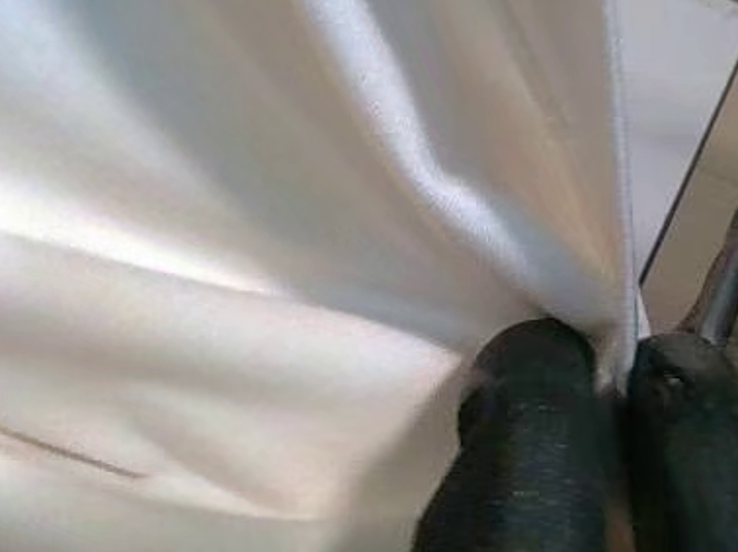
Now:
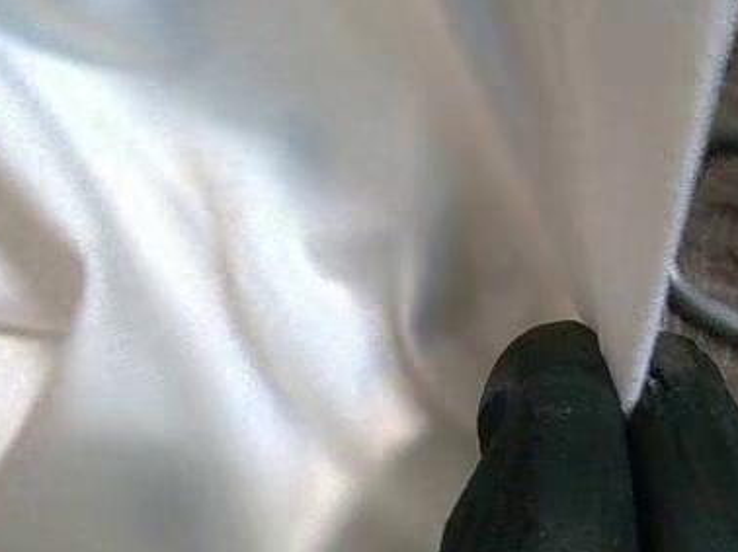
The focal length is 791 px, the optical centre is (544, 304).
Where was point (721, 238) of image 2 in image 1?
out of view
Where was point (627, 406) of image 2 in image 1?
on the gripper
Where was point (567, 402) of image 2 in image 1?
on the gripper
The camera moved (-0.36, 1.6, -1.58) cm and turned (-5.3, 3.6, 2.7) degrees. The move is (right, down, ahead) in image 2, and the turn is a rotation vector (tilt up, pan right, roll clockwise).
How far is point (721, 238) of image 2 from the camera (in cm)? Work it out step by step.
In image 1: out of view, so can't triangulate
Estimated depth: about 63.0 cm
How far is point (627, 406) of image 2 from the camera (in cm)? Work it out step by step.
In image 1: it moves with the camera, so can't triangulate
Estimated depth: about 7.4 cm
